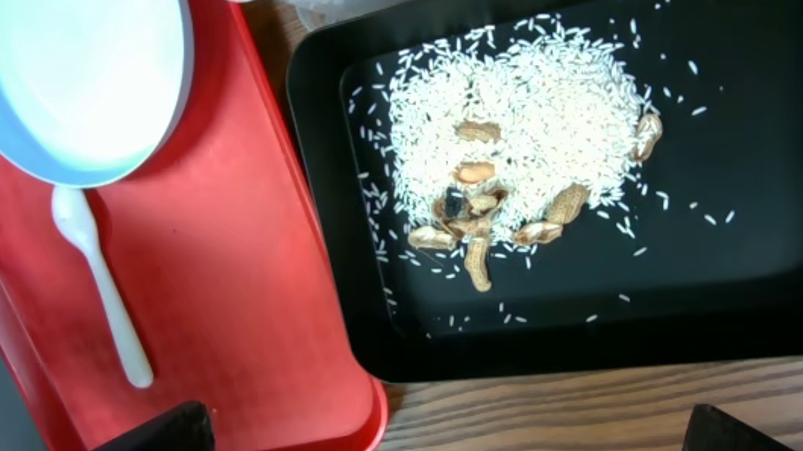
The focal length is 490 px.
required lateral move for the black tray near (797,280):
right
the black tray camera range:
9.7 inches
